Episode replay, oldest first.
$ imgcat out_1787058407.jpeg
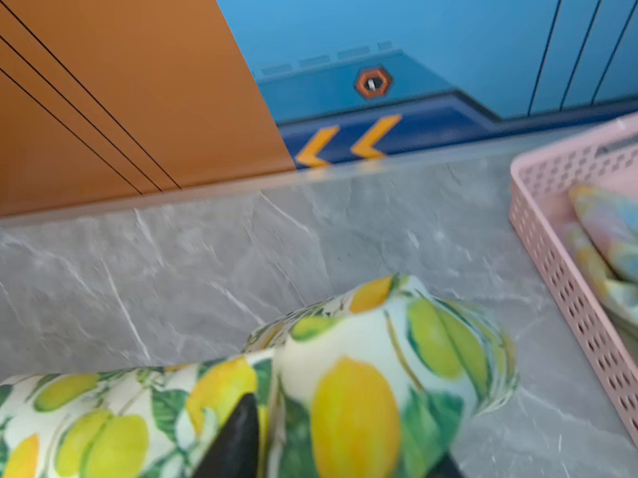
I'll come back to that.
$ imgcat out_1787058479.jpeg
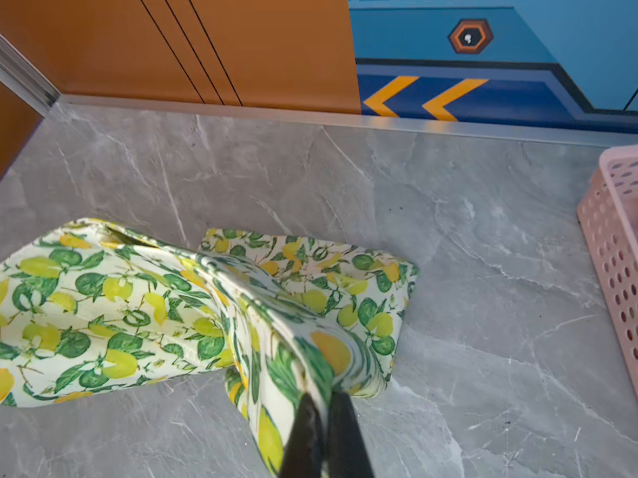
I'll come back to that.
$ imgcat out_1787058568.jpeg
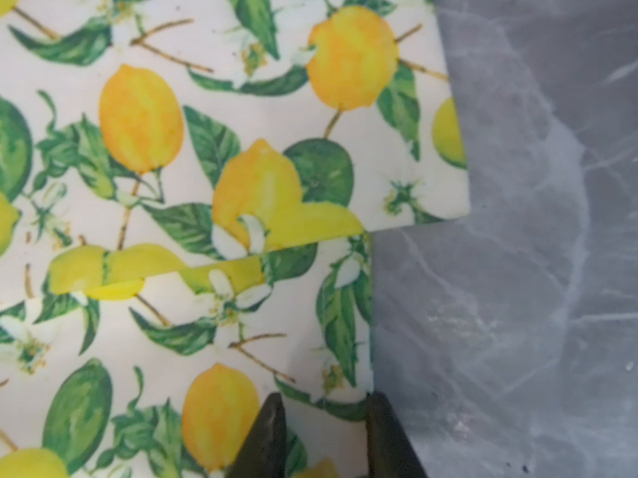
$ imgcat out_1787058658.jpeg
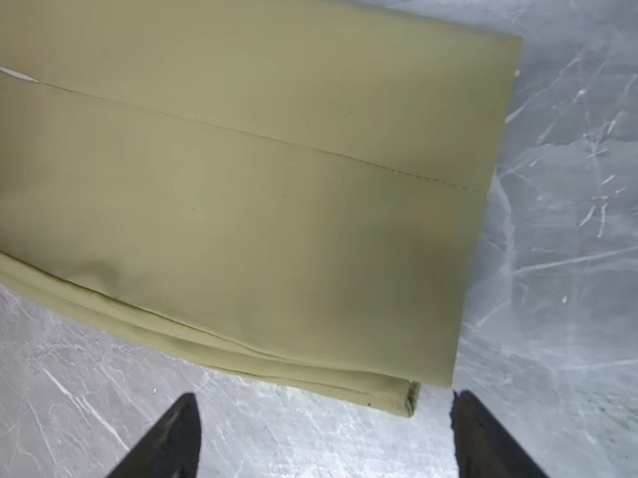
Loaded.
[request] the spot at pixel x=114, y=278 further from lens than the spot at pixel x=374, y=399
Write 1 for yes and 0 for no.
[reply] 1
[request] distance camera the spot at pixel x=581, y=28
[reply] 15.1 cm
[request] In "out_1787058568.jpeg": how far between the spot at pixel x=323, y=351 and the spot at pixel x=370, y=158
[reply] 5.1 cm
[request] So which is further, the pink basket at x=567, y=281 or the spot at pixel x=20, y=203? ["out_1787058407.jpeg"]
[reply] the spot at pixel x=20, y=203
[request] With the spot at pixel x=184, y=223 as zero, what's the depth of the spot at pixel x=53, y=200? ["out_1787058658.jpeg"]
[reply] 4.2 cm
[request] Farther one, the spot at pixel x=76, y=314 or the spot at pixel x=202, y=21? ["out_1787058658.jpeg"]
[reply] the spot at pixel x=76, y=314
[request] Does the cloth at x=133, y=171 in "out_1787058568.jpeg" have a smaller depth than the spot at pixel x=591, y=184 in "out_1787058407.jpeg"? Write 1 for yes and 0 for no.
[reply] 1
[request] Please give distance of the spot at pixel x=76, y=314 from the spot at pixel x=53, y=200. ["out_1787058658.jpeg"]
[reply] 7.4 cm
